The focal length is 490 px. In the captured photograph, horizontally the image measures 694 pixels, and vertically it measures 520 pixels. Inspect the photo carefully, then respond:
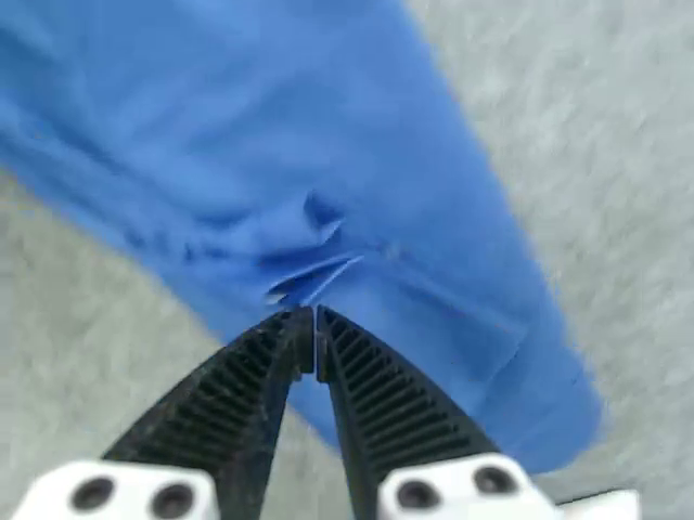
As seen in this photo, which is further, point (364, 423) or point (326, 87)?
point (326, 87)

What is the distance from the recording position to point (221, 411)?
93 mm

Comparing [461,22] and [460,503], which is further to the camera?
[461,22]

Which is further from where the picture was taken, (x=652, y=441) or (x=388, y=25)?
(x=652, y=441)

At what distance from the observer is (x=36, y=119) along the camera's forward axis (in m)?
0.168

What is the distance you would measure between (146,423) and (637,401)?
0.730 ft

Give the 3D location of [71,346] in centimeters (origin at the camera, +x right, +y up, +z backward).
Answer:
(-11.2, -3.4, -19.3)

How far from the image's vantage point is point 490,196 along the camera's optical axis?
0.189 metres

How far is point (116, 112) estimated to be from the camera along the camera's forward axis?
169 mm

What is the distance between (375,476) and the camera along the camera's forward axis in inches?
3.23

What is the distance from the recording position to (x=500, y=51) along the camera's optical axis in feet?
0.565

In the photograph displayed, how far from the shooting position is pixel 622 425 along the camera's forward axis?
233 millimetres

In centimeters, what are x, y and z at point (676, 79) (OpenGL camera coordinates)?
(11.8, 6.7, -18.0)

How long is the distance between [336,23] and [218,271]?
9.7 centimetres

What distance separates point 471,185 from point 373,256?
0.046m

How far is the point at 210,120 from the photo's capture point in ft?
0.566

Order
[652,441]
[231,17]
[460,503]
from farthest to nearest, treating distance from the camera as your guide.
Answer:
[652,441], [231,17], [460,503]

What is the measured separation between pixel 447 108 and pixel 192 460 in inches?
5.61

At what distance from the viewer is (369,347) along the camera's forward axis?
11.4 cm

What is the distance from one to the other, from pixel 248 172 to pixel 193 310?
0.193ft

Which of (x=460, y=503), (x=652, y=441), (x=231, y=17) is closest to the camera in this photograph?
(x=460, y=503)

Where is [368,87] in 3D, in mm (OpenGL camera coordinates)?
(4, 61, -171)

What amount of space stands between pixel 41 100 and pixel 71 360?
0.324 feet
